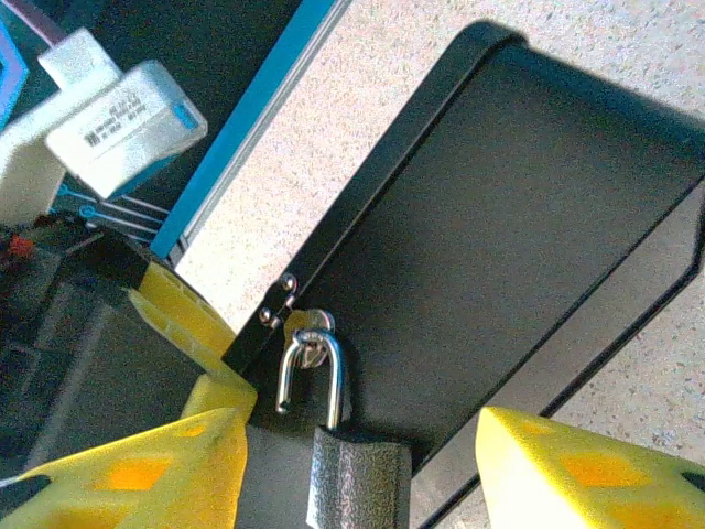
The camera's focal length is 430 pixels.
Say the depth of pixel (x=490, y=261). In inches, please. 4.8in
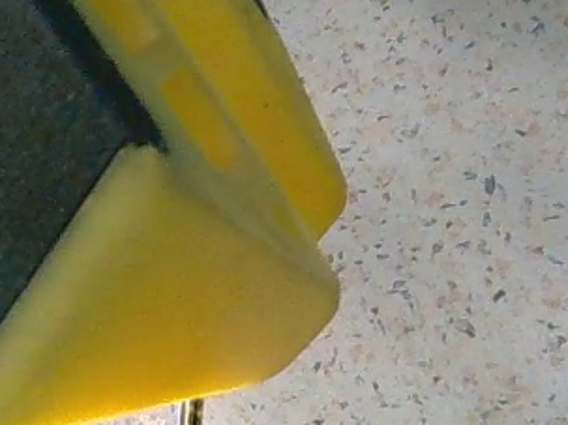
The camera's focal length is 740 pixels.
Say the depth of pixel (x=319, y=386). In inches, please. 8.3in
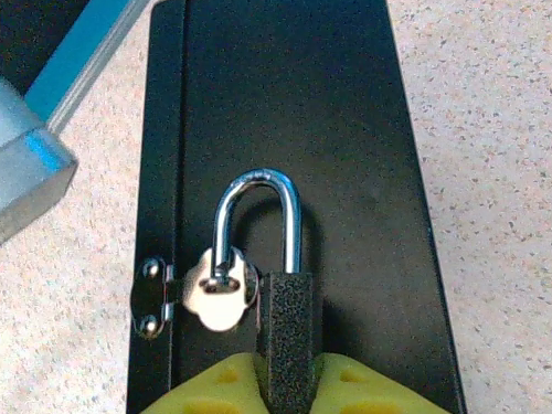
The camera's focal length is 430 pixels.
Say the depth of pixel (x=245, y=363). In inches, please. 3.4in
